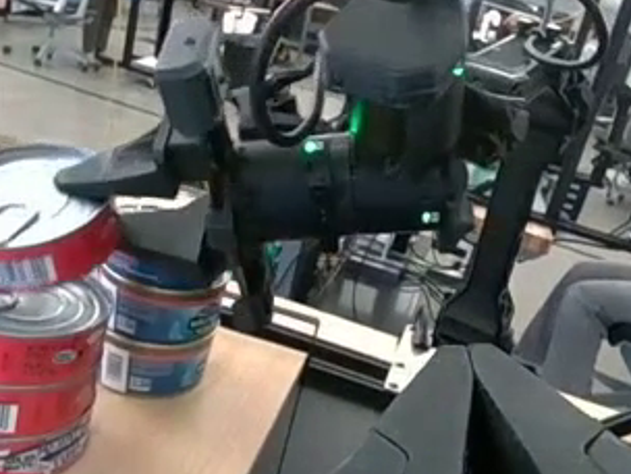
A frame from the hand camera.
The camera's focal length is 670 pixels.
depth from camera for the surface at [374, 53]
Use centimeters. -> 29.8 cm from the camera.
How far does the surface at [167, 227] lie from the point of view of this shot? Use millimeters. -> The depth is 395 mm.
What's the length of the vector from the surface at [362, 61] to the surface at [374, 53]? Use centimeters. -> roughly 0.7 cm
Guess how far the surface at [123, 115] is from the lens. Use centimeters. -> The camera is 450.0 cm from the surface at [123, 115].
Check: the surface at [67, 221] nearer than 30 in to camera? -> yes
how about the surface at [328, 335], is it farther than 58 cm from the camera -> yes
